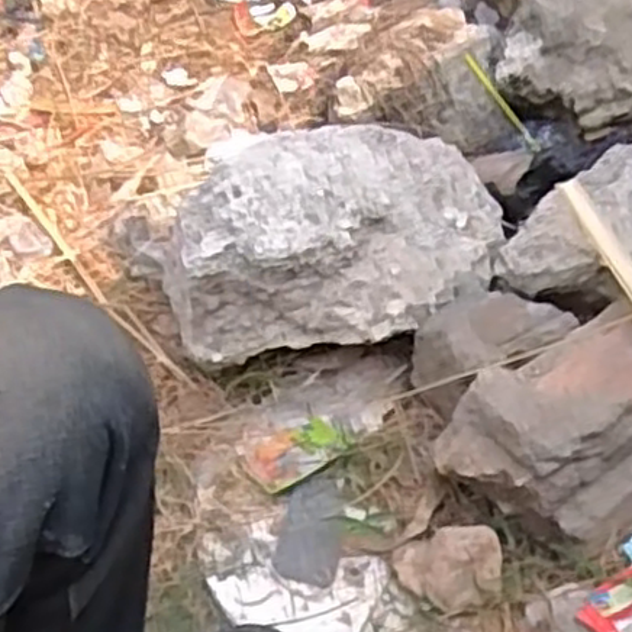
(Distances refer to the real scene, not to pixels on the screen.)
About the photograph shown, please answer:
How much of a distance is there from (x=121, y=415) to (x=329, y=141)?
0.659 metres

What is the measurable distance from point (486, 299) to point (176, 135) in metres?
0.528

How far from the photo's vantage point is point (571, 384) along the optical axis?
2.899ft

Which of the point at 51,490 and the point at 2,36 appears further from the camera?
the point at 2,36

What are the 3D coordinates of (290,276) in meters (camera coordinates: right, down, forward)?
(-0.024, -0.038, 0.908)

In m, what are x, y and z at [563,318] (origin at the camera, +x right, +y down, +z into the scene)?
(0.244, 0.002, 0.948)

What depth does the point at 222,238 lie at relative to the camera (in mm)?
891

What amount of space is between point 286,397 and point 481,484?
9.95 inches

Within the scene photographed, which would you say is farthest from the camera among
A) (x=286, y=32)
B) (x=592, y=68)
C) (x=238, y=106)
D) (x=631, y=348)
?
(x=286, y=32)

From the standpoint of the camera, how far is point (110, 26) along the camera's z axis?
1.438 metres

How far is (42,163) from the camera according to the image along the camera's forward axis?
1.244 meters

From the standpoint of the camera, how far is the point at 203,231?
900 mm

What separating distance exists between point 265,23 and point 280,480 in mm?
803

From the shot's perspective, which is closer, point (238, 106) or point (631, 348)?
point (631, 348)

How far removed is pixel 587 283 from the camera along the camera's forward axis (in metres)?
1.027

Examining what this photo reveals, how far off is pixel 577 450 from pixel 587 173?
1.219 ft

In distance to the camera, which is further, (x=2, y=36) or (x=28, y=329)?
(x=2, y=36)

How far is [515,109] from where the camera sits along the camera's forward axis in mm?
1192

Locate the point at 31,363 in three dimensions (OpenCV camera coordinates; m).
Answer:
(-0.118, 0.019, 0.398)

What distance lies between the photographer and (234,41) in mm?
1454

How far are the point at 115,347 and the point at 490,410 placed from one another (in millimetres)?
488

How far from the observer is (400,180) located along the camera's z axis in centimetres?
104.2

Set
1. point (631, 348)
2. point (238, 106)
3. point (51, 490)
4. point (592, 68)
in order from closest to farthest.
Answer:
point (51, 490), point (631, 348), point (592, 68), point (238, 106)
